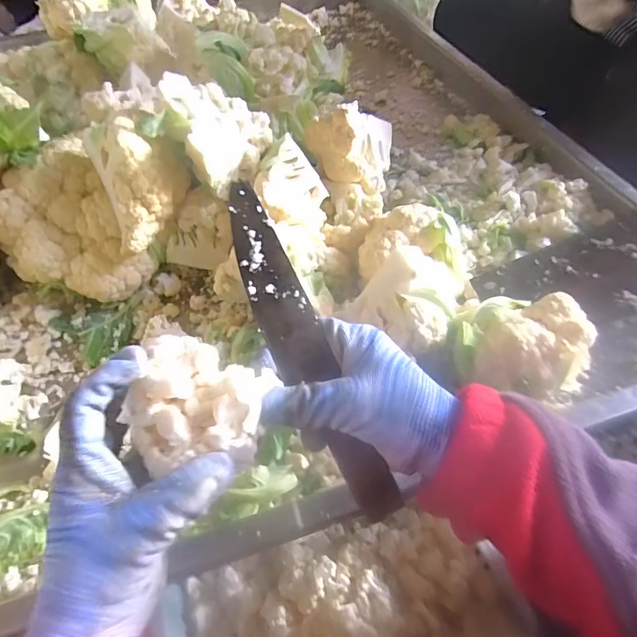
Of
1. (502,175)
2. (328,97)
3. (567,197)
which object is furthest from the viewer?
(328,97)

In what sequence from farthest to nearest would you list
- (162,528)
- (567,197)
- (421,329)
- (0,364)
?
(567,197), (0,364), (421,329), (162,528)

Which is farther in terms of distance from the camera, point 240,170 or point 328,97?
point 328,97

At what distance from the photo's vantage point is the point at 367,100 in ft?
2.537

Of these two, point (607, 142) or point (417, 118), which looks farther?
point (607, 142)

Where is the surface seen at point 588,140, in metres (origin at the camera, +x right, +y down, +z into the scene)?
(0.551, -0.364, 0.921)

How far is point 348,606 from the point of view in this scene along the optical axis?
0.453 metres

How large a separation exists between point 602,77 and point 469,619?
3.023 ft

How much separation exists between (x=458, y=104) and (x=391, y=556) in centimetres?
66.7

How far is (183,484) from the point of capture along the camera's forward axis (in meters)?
0.226

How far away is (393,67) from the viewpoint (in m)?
0.833

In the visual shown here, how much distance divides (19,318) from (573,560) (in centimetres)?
55.2

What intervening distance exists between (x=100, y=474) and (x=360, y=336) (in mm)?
160

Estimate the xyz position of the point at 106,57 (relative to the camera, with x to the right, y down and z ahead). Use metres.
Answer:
(-0.260, -0.318, 0.551)

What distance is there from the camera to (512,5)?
36.33 inches

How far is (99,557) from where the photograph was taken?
0.682 feet

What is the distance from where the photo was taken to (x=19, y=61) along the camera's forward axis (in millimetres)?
591

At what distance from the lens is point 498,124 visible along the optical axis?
66.1cm

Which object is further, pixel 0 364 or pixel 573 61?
pixel 573 61

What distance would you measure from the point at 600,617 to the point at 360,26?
3.399 feet

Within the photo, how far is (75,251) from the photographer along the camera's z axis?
1.519ft

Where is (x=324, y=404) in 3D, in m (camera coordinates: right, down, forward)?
(0.003, 0.048, 0.249)

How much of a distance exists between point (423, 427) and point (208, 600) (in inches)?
15.97
